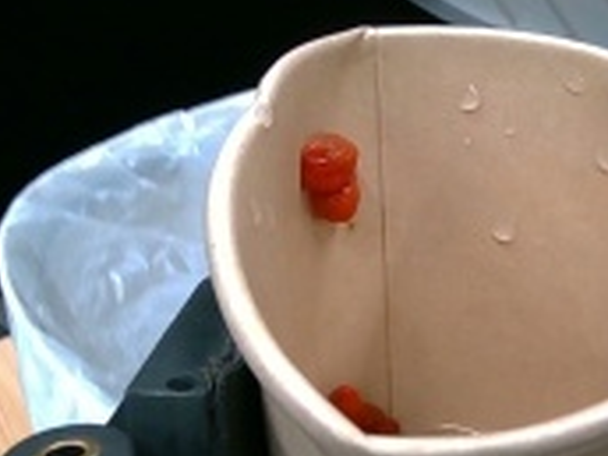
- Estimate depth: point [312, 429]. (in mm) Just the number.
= 64
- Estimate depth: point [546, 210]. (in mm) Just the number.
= 120
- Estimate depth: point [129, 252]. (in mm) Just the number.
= 258
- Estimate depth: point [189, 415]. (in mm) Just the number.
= 73
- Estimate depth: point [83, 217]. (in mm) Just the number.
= 258
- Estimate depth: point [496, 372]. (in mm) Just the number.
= 148
